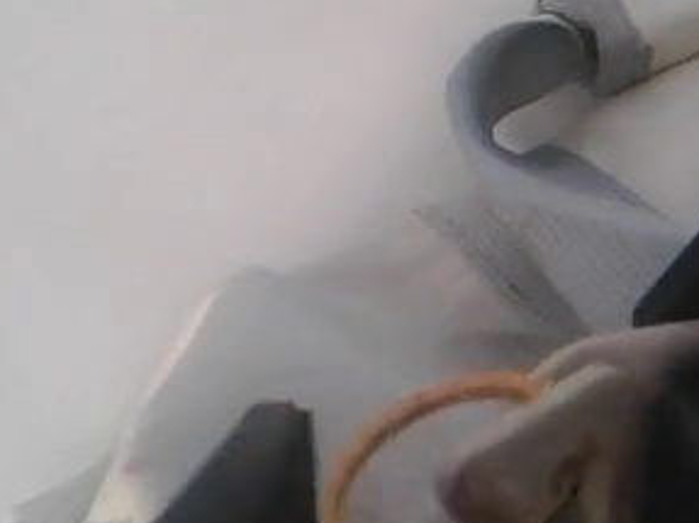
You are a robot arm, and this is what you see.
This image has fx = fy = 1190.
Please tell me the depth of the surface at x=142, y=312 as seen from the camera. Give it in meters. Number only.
0.299
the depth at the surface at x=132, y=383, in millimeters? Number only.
293
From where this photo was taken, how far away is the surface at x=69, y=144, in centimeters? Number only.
31.9
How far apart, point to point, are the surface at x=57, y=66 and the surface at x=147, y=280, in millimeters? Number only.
69
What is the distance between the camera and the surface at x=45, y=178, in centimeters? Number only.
31.7
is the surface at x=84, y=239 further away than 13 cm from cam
yes
